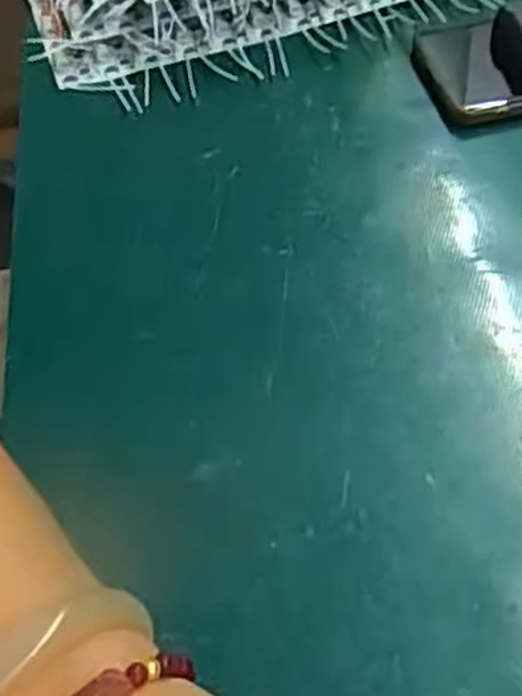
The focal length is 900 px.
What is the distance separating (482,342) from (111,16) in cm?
27.5

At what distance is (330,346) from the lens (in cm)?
36.6

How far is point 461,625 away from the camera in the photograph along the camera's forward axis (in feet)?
0.974

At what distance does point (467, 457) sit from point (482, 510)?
2.0 cm

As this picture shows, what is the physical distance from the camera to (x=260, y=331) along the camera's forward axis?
371mm

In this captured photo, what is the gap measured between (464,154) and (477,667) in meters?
0.238

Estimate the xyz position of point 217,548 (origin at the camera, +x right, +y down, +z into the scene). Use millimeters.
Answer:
(-14, 68, 318)

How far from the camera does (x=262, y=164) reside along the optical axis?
0.429 metres

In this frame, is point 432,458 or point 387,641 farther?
point 432,458

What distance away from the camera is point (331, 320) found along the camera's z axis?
0.374 meters

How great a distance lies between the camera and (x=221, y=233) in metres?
0.404

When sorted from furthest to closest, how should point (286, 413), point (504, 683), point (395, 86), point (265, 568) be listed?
point (395, 86) → point (286, 413) → point (265, 568) → point (504, 683)

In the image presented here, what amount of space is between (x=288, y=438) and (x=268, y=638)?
0.073 meters

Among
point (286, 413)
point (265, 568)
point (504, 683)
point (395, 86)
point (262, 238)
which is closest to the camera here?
point (504, 683)

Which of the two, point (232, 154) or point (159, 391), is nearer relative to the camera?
point (159, 391)

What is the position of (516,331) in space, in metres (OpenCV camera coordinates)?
(0.103, -0.007, 0.359)

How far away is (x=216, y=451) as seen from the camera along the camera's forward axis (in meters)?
0.340

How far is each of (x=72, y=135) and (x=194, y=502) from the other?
0.226 metres

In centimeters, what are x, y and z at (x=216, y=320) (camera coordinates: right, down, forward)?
(-1.8, -1.2, 37.5)

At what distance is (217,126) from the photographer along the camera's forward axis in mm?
447

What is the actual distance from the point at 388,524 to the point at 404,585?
0.022 m

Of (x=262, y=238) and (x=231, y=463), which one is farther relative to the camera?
(x=262, y=238)

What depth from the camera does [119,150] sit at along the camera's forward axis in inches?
17.98
